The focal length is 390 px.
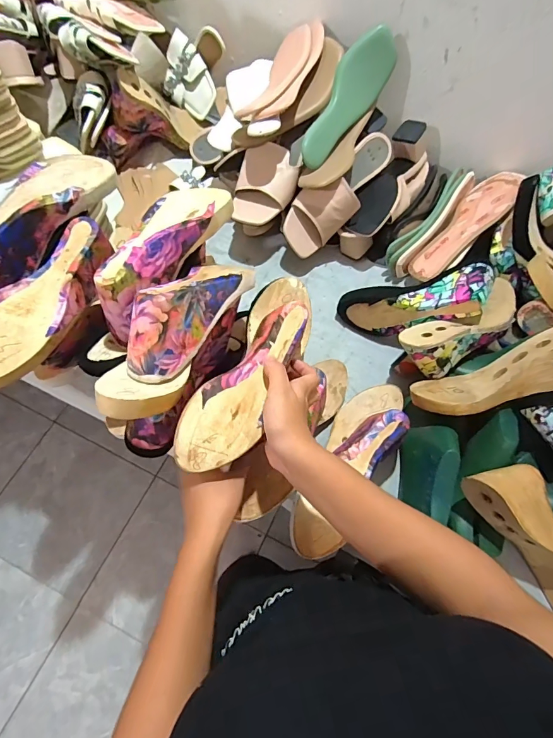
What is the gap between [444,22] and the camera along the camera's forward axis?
1.996ft

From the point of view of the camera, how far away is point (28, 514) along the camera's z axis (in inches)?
49.10

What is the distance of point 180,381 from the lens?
0.417m

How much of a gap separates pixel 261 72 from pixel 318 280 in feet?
1.262

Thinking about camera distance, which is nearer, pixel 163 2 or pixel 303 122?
pixel 303 122

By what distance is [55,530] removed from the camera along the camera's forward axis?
1.227 m

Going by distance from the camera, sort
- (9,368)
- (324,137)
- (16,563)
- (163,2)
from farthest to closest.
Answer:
(16,563) → (163,2) → (324,137) → (9,368)

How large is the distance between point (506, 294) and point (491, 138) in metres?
0.330

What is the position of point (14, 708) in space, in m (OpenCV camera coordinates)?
(-0.705, 0.914, 1.063)

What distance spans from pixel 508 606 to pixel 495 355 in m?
0.377

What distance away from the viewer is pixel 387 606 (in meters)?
0.316

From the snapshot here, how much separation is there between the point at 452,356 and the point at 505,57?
46.8cm

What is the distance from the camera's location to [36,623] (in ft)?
3.746

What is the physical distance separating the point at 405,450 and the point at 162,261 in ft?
1.380

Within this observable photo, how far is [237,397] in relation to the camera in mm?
396

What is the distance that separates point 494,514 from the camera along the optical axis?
489mm

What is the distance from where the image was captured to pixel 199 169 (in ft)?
2.556

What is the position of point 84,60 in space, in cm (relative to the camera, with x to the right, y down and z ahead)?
(-32.3, -52.0, 66.5)

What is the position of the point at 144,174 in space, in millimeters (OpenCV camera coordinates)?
(-262, -388, 786)

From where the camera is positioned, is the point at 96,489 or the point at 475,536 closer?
the point at 475,536

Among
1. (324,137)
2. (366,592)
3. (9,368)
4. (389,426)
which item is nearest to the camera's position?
(366,592)

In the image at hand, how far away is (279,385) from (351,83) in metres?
0.546
